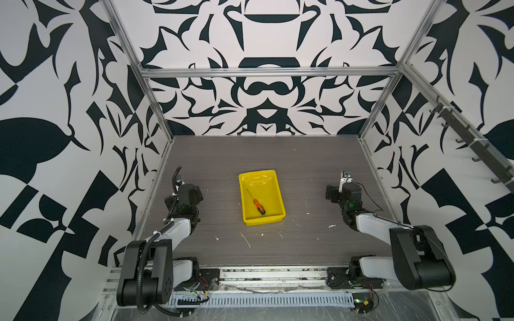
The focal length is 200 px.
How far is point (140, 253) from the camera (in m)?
0.473
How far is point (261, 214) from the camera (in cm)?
91.0
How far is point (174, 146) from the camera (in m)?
1.226
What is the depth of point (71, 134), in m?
0.613
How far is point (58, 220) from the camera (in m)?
0.572
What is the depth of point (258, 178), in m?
1.043
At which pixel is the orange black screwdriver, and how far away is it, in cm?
(260, 209), 91.0 cm
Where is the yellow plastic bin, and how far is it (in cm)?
(263, 202), 94.6 cm
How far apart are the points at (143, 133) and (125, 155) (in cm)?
17.3
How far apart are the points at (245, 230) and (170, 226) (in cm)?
39.1
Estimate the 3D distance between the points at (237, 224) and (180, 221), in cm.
33.3
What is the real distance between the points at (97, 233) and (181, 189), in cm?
33.6
